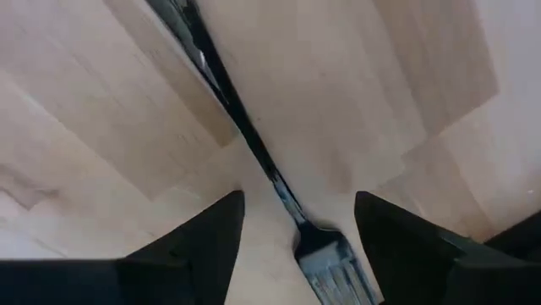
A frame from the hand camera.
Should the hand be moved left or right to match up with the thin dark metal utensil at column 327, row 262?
Right
